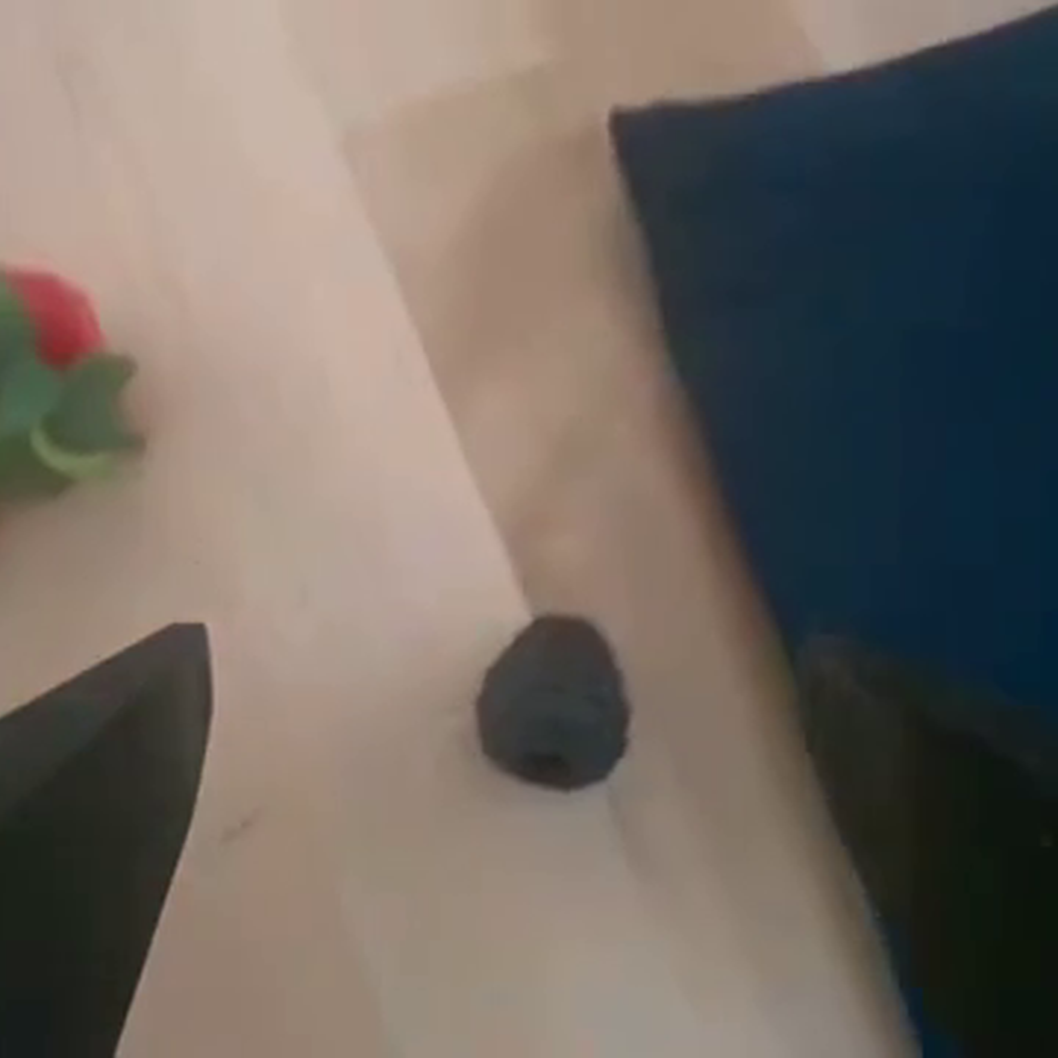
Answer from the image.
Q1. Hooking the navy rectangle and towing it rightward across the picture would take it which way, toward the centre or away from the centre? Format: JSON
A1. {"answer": "away from the centre"}

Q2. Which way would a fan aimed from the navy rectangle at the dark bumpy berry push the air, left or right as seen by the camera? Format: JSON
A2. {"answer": "left"}

